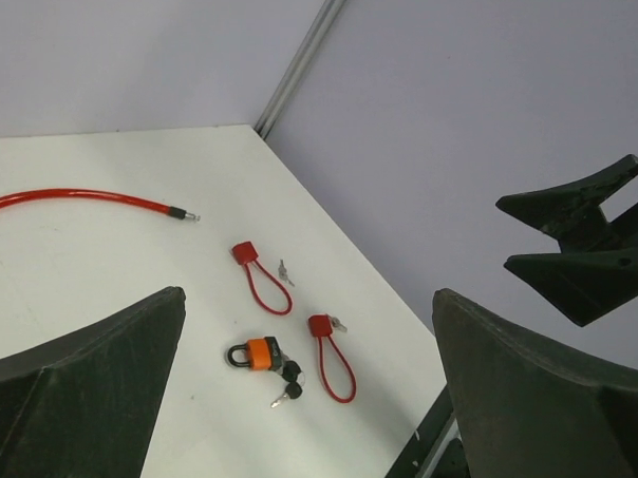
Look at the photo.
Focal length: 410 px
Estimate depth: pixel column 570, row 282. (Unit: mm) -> 322 mm from the camera.
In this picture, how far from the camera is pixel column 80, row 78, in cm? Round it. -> The camera is 59 cm from pixel column 80, row 78.
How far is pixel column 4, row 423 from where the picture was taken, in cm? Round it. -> Approximately 6 cm.
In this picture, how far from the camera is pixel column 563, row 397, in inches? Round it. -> Approximately 3 in.
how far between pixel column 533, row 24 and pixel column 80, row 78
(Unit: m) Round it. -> My estimate is 0.70 m.
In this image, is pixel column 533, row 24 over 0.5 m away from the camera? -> yes
